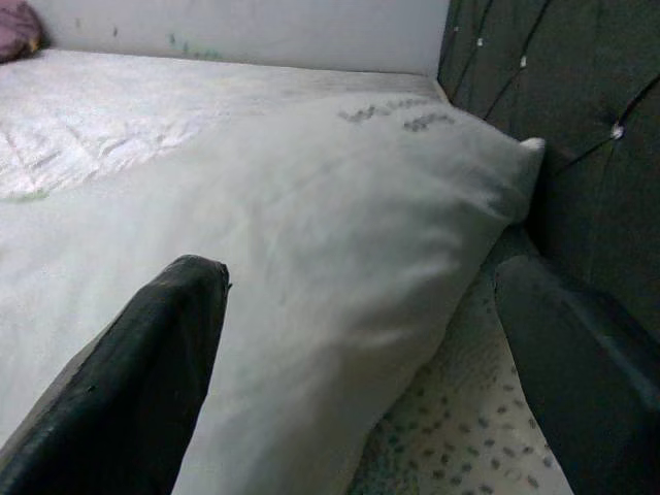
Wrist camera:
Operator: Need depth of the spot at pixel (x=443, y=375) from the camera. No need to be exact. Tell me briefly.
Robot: 341 millimeters, roughly.
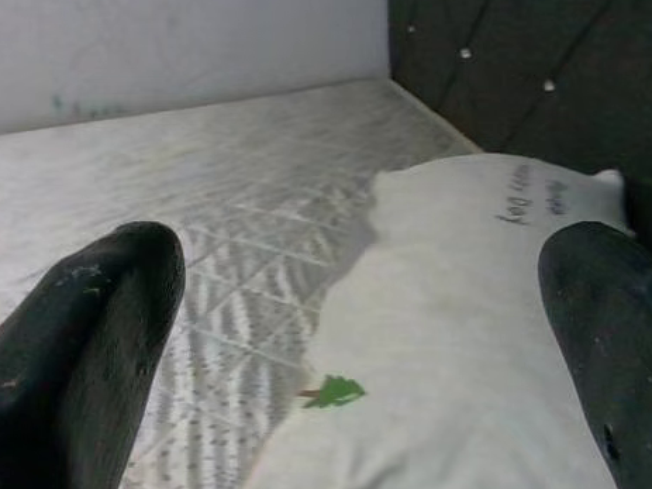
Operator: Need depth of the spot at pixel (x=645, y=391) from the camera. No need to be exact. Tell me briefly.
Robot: 73 millimeters, roughly.
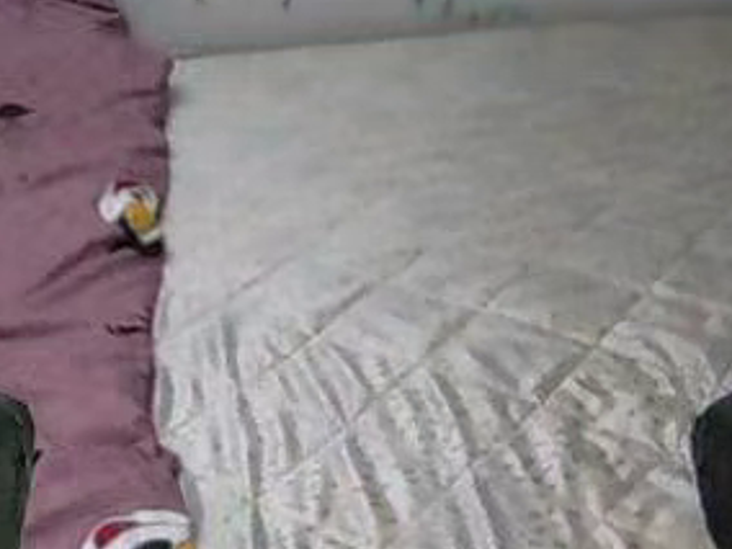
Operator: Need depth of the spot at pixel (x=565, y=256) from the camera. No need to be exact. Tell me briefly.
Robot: 907 millimeters, roughly.
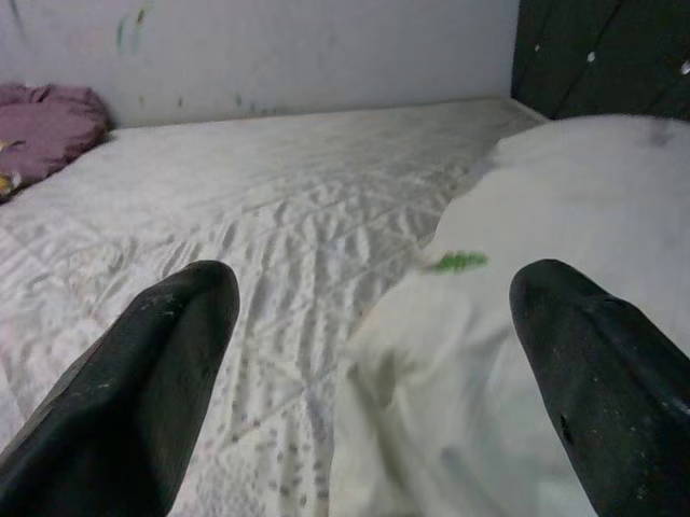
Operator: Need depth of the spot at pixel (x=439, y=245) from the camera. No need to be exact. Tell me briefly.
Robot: 370 millimeters, roughly.
